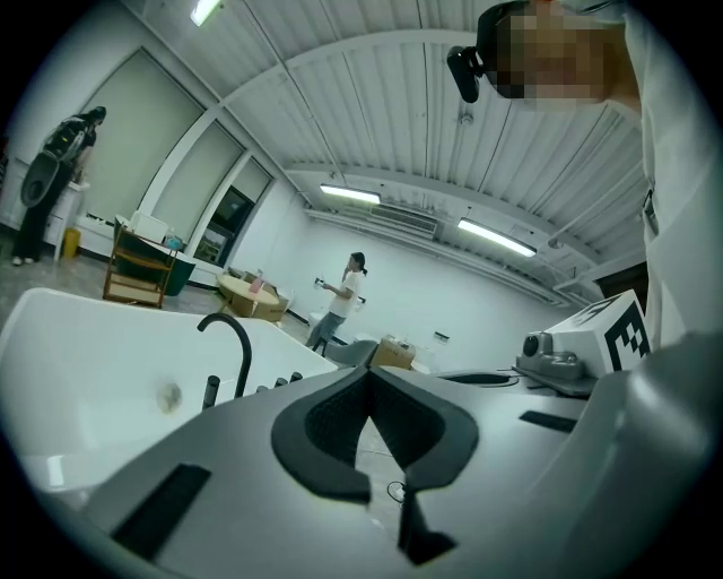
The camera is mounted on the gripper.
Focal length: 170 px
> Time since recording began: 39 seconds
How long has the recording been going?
It has been going for 39 seconds.
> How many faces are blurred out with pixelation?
Just one
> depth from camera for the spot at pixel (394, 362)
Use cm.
242 cm
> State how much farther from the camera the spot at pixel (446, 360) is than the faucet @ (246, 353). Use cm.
257 cm
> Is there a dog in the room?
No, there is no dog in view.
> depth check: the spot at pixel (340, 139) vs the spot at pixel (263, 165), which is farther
The spot at pixel (263, 165)
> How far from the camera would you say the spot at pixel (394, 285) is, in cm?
347 cm
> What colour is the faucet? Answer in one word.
Black
